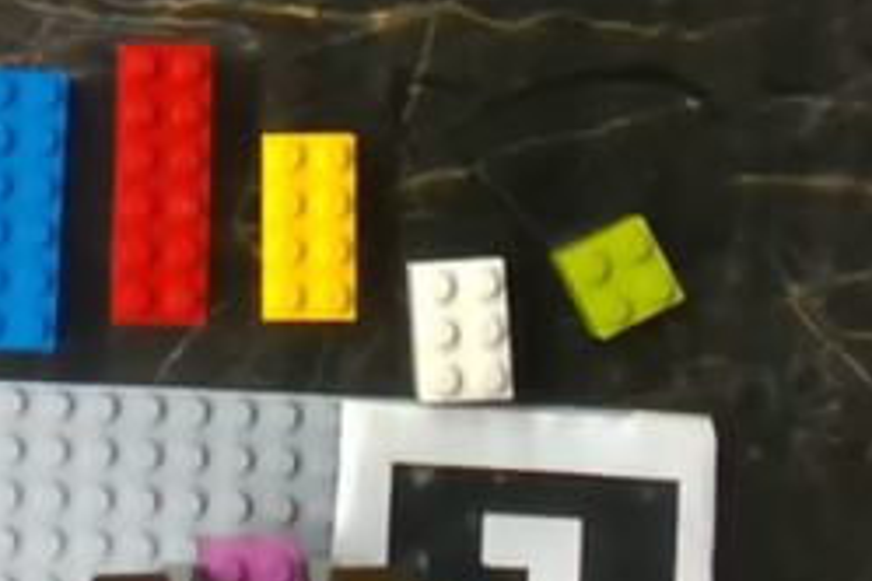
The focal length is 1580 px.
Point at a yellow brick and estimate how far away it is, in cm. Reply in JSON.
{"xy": [309, 159], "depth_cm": 27.2}
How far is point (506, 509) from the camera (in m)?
0.28
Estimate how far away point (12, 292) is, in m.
0.27
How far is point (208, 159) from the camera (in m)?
0.27
